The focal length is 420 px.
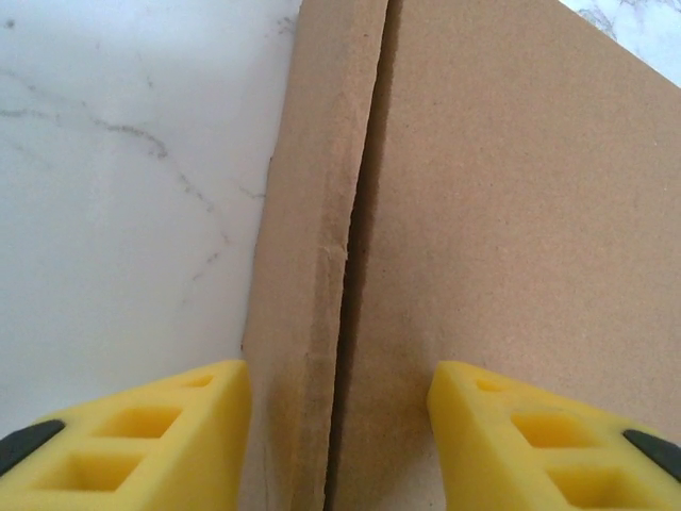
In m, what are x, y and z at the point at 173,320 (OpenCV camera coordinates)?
(-0.046, 0.019, 0.115)

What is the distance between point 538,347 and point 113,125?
13.3 centimetres

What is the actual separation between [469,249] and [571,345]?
52 millimetres

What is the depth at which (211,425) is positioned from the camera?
69mm

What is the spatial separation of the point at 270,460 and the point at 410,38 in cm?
10.5

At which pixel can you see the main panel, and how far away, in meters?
(511, 213), 0.119 meters

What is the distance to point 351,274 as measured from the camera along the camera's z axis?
0.094m

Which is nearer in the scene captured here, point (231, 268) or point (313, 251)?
point (313, 251)

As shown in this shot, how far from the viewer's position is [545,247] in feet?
0.414

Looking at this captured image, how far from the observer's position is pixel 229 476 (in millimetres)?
80

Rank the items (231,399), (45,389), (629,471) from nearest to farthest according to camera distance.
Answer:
(629,471)
(231,399)
(45,389)

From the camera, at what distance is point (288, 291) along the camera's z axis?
3.72 inches

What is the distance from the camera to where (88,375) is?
0.105 metres

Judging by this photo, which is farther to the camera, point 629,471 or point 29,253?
point 29,253

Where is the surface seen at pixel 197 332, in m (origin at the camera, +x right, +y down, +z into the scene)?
(-0.040, 0.022, 0.117)

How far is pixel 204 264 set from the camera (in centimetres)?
11.9

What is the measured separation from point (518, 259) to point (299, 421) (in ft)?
0.256

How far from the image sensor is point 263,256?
11.8cm
